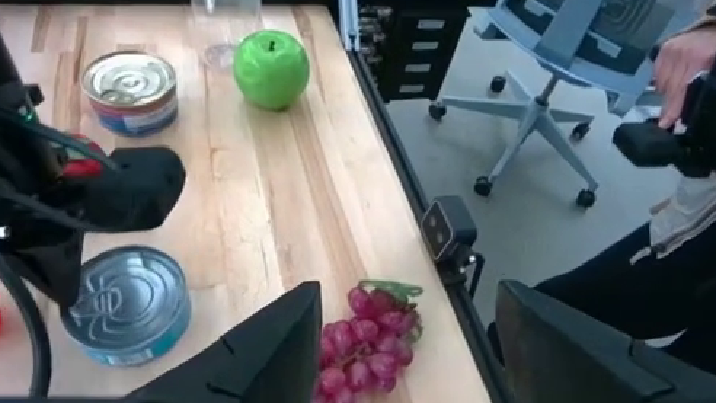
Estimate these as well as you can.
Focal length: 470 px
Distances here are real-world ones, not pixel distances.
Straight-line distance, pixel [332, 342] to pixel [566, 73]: 1.270 metres.
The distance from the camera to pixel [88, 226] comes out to 0.261 metres.
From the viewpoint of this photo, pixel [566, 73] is 1.344 metres away.
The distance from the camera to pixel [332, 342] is 0.338 metres.
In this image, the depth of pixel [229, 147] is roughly 0.492 metres.
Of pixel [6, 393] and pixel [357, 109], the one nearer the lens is pixel [6, 393].
